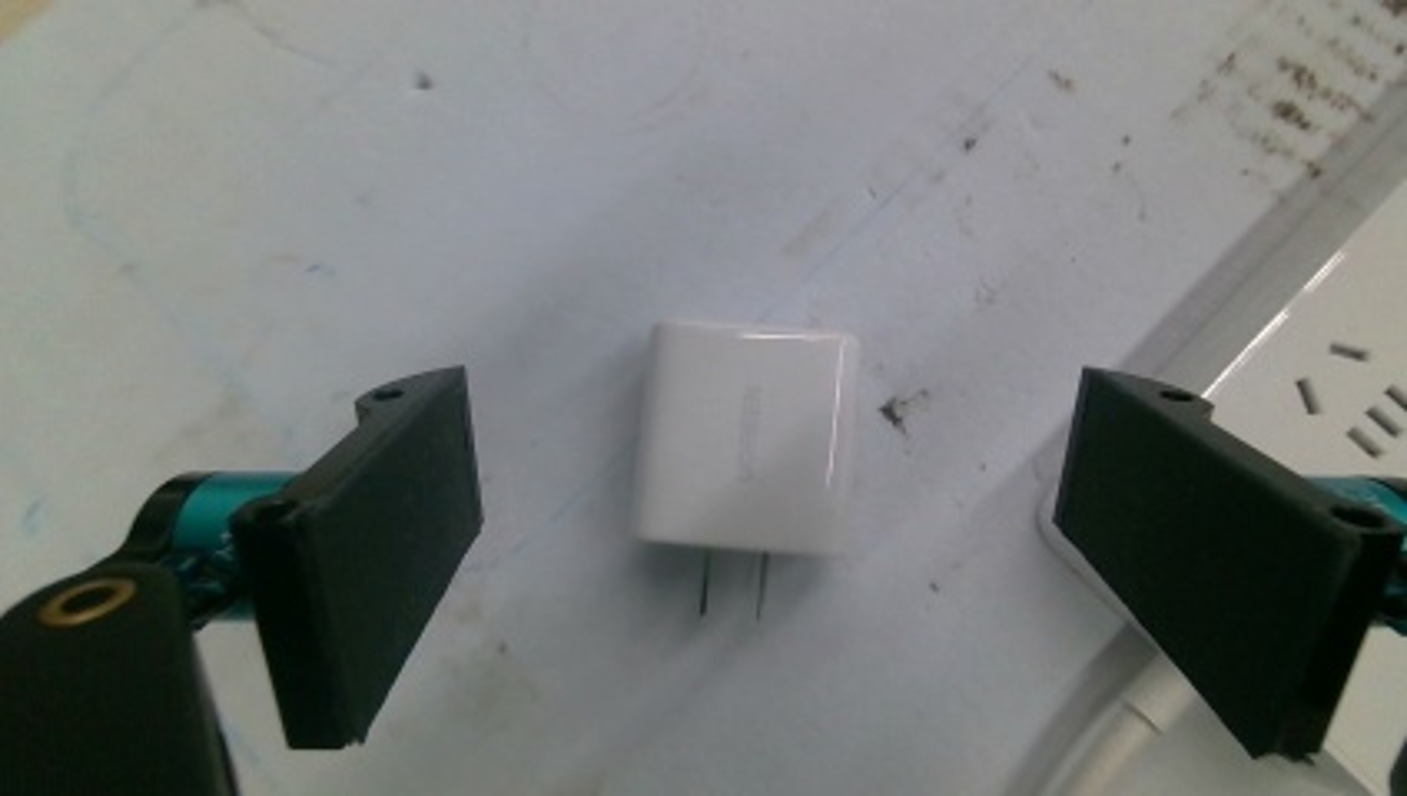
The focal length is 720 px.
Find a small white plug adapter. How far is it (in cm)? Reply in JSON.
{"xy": [748, 386], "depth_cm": 15.3}
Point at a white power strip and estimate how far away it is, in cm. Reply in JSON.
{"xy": [1305, 396], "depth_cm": 14.9}
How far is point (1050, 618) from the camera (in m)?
0.170
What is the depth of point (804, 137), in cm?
19.1
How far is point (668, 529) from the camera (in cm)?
14.8
